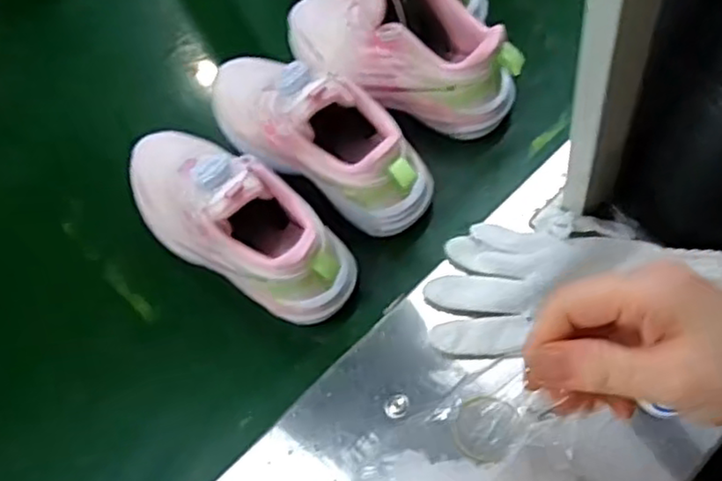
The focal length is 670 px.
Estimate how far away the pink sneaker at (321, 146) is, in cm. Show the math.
Edge pixels: (219, 66), (430, 205)
Physical span parallel to the image plane ≈ 20.2 cm
Span in the image = √((430 - 219)² + (205 - 66)²) = 253 px
Distance = focal length × physical span / span in the image = 670 × 20.2 / 253 = 53.5 cm
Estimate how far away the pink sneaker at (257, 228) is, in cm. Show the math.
Edge pixels: (131, 154), (354, 291)
Physical span parallel to the image plane ≈ 20.2 cm
Span in the image = √((354 - 131)² + (291 - 154)²) = 262 px
Distance = focal length × physical span / span in the image = 670 × 20.2 / 262 = 51.7 cm
